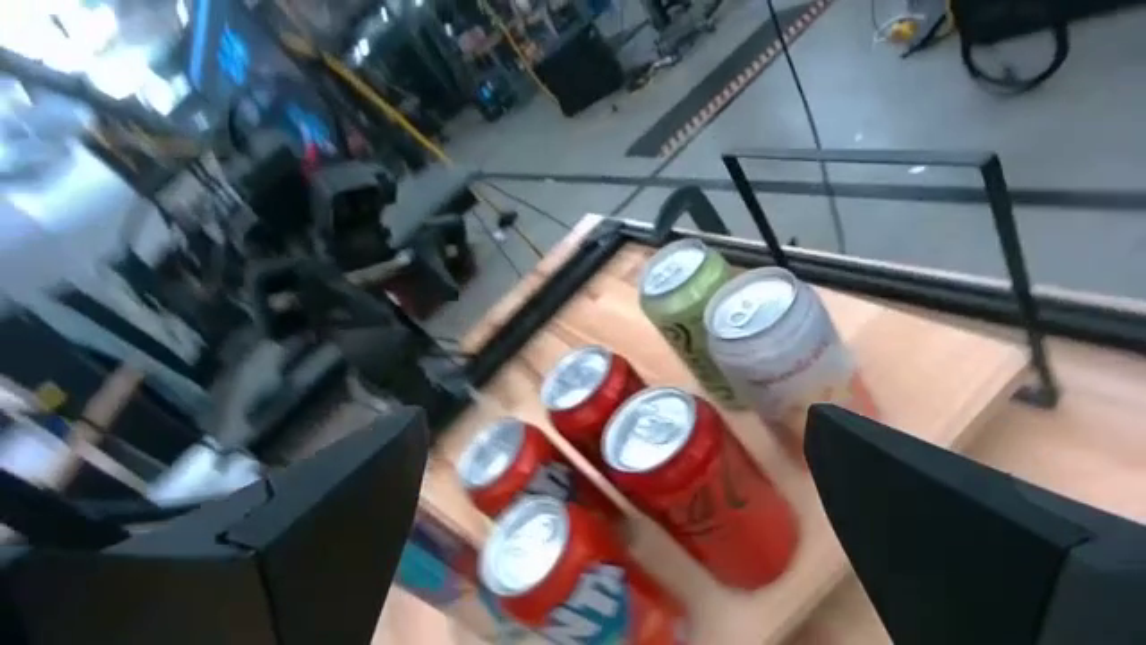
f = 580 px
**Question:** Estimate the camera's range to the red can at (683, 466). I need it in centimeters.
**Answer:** 28 cm

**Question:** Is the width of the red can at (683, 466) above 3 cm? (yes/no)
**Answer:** yes

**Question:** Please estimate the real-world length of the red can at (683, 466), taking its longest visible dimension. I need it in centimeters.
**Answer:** 13 cm

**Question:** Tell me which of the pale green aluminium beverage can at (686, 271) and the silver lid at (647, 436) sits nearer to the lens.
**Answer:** the silver lid

